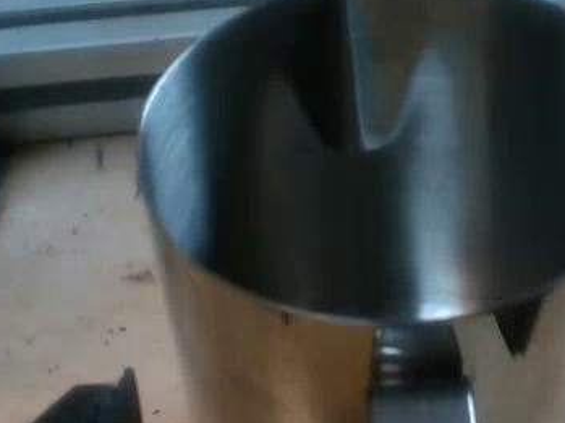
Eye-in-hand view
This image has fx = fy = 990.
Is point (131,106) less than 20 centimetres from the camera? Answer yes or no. No.
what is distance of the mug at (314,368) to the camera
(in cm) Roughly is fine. Around 12 centimetres.
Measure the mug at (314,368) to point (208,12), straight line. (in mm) Roughly 171 millimetres.
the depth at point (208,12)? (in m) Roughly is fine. It's about 0.28 metres away.
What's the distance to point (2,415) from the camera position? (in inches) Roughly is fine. I'd say 9 inches.
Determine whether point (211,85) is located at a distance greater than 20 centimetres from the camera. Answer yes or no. No.
